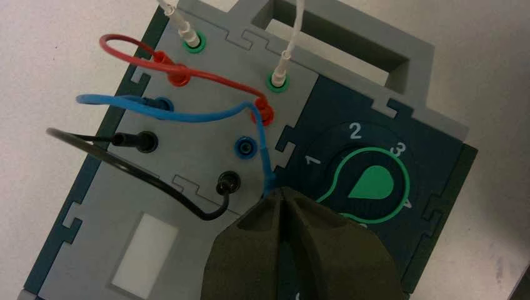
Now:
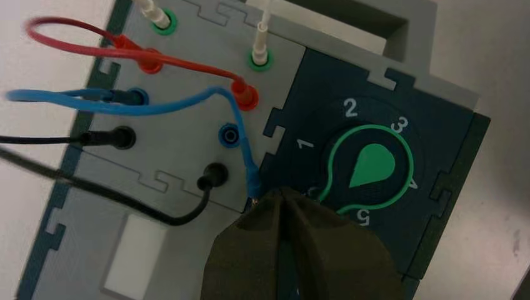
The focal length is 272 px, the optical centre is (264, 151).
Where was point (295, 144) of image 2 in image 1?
[303, 160]
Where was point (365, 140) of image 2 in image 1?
[368, 161]
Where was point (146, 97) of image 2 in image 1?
[171, 107]
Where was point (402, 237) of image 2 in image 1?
[396, 252]
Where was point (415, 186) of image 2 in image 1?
[409, 206]
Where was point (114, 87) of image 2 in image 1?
[143, 95]
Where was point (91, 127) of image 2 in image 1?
[118, 130]
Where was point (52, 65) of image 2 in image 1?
[76, 69]
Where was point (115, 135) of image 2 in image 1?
[142, 138]
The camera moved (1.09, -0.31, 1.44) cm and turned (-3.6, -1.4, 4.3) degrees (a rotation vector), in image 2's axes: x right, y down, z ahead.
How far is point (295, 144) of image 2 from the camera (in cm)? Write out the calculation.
Same point in image 1: (303, 160)
Lens distortion: small
With the camera's turn undone = (303, 160) rotated by (3.6, 1.4, -4.3) degrees = (310, 140)
Shift in x = 310 - 295 = 15 px
Pixels from centre = 310 - 264 = 46 px
Depth = (focal length * move right - pixels from centre * move ahead) / shift = (272 * 1.09 - 46 * 1.44) / 15 = (296.48 - 66.24) / 15 = 230.24 / 15 = 15.3 cm
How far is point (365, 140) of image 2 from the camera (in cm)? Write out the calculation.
Same point in image 1: (368, 161)
Lens distortion: small
With the camera's turn undone = (368, 161) rotated by (3.6, 1.4, -4.3) degrees = (376, 136)
Shift in x = 376 - 365 = 11 px
Pixels from centre = 376 - 264 = 112 px
Depth = (focal length * move right - pixels from centre * move ahead) / shift = (272 * 1.09 - 112 * 1.44) / 11 = (296.48 - 161.28) / 11 = 135.2 / 11 = 12.3 cm
